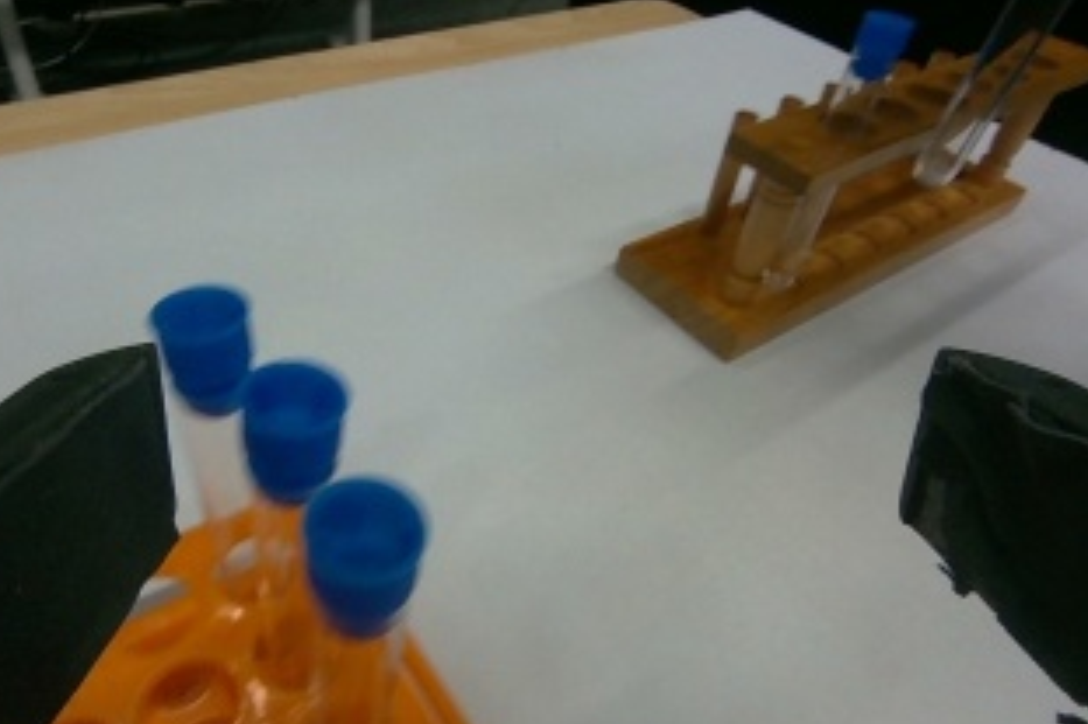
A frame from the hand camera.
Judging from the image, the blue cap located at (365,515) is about 2.1 cm long.
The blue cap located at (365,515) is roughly 1.4 cm across.
